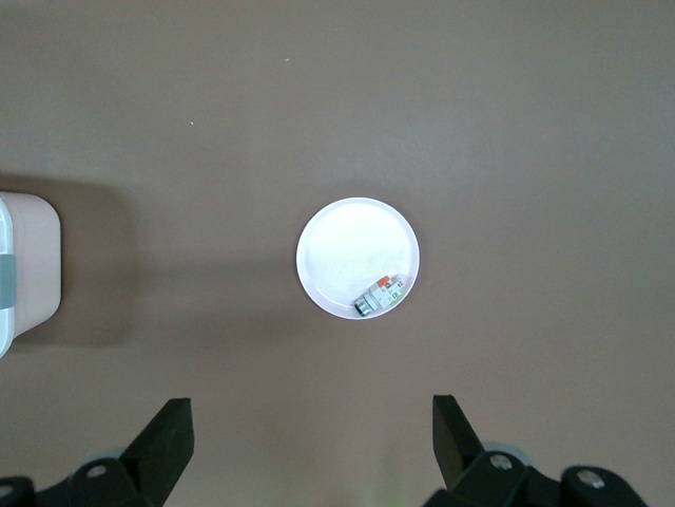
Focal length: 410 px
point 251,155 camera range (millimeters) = 608
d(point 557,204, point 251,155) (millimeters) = 470
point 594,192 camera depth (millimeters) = 619
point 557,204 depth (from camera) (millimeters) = 621
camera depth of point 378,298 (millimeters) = 601
